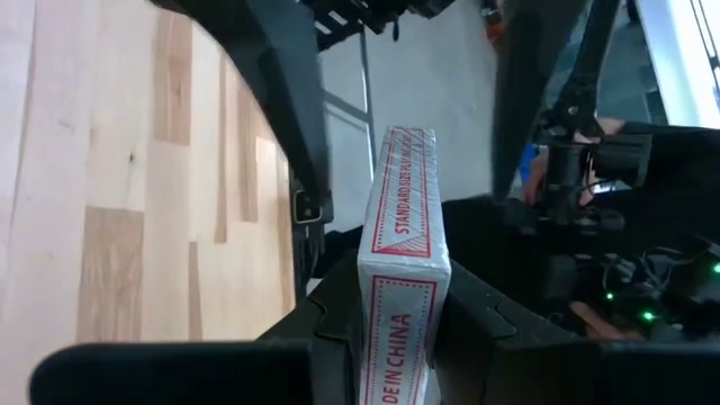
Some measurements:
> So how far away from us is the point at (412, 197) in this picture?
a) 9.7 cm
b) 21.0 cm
a
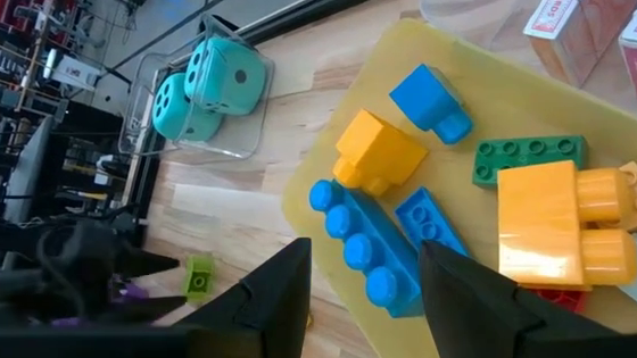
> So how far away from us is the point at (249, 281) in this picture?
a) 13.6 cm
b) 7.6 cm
b
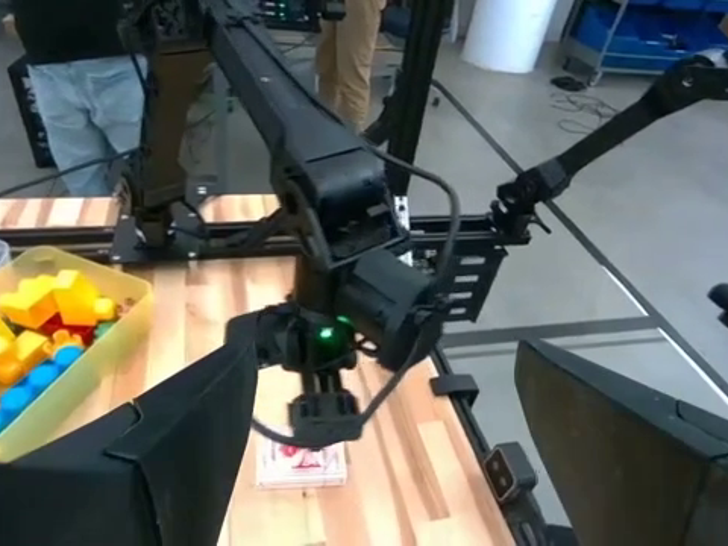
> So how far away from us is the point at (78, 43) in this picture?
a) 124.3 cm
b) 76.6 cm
a
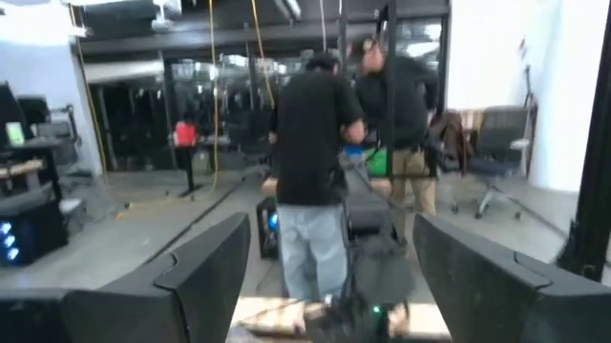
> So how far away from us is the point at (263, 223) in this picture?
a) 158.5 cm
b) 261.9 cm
b
